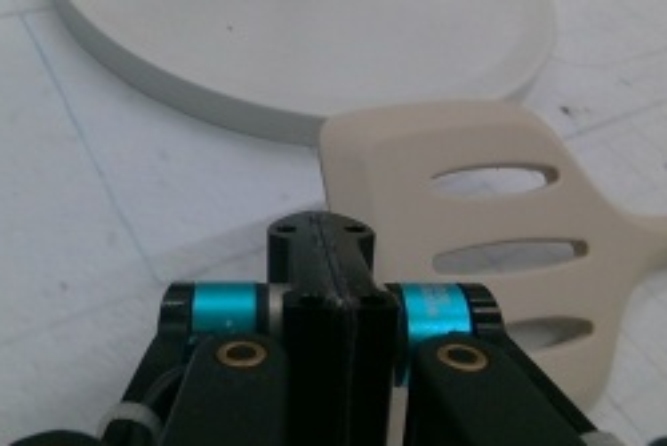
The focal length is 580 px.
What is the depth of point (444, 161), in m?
0.16
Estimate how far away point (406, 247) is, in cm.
14.8
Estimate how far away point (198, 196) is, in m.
0.17
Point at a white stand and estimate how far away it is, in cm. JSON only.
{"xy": [268, 41], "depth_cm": 20.3}
